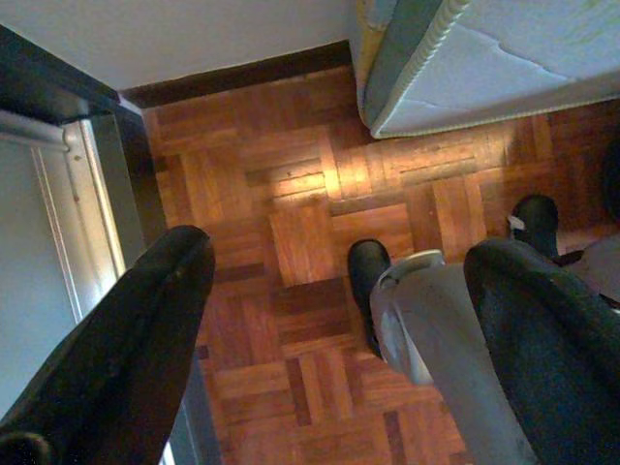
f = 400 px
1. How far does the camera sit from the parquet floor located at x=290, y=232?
roughly 65.5 cm
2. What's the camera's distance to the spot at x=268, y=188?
roughly 65.0 cm
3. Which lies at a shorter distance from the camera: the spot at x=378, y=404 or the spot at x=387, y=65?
the spot at x=387, y=65
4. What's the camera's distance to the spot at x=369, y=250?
roughly 63.3 cm
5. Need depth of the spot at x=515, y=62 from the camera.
roughly 30.6 cm
